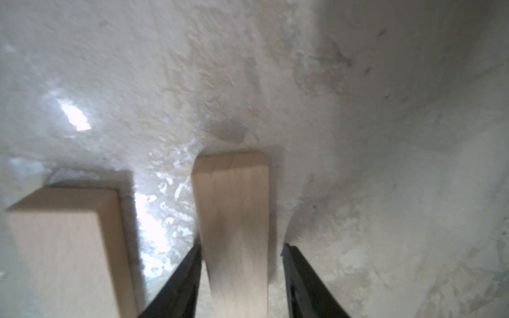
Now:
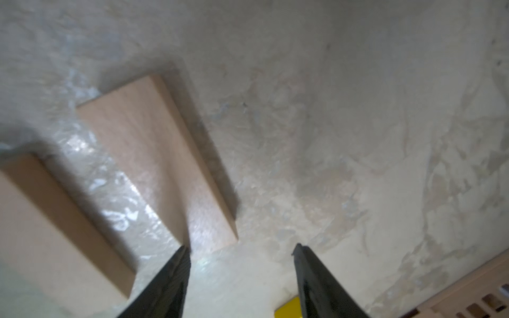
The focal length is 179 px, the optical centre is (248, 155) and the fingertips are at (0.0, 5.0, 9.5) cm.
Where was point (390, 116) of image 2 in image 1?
[416, 247]
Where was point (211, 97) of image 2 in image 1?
[292, 193]
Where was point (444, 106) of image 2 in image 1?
[456, 252]
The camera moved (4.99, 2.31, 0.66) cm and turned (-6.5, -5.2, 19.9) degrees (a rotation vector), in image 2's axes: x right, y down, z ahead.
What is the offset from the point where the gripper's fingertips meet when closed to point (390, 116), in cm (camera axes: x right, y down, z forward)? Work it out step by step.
Same point in image 1: (416, 247)
Lens distortion: small
Without the rotation = (416, 247) rotated by (6.5, 5.2, -19.9) degrees = (463, 163)
Parallax in x = 463 - 390 = 73 px
Pixels from centre = 463 - 248 = 215 px
Depth = (focal length × move right - pixels from centre × move ahead) / parallax = (179 × 4.99 - 215 × 0.66) / 73 = (893.21 - 141.9) / 73 = 751.31 / 73 = 10.3 cm
Right of the camera ≈ 8.3 cm
Down from the camera ≈ -2.1 cm
Offset = (right, down, depth) - fingertips = (8.3, -2.1, 10.3) - (0.0, 5.0, 9.5) = (8.3, -7.1, 0.8) cm
Is that point where the fingertips would close? no
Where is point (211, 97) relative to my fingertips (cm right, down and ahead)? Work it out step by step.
Same point in image 1: (292, 193)
Lens distortion: small
Without the rotation = (292, 193) rotated by (6.5, 5.2, -19.9) degrees = (316, 153)
Parallax in x = 316 - 211 = 105 px
Pixels from centre = 316 - 248 = 68 px
Depth = (focal length × move right - pixels from centre × move ahead) / parallax = (179 × 4.99 - 68 × 0.66) / 105 = (893.21 - 44.88) / 105 = 848.33 / 105 = 8.1 cm
Right of the camera ≈ -1.6 cm
Down from the camera ≈ -2.4 cm
Offset = (right, down, depth) - fingertips = (-1.6, -2.4, 8.1) - (0.0, 5.0, 9.5) = (-1.6, -7.4, -1.4) cm
Is that point where the fingertips would close? no
